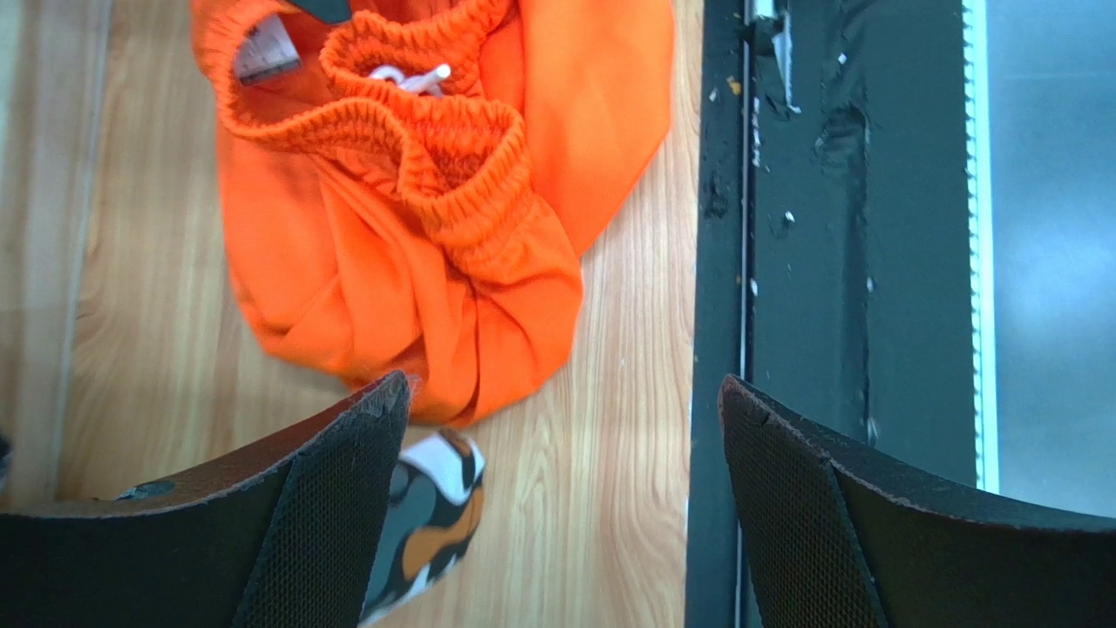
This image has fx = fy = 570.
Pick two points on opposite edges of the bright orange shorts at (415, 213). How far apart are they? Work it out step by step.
True size: about 20.2 cm
Edge pixels: (222, 213), (615, 213)
Apparent size = 615 - 222 = 393 px
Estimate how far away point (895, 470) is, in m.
0.089
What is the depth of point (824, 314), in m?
0.307
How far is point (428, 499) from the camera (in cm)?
22.8
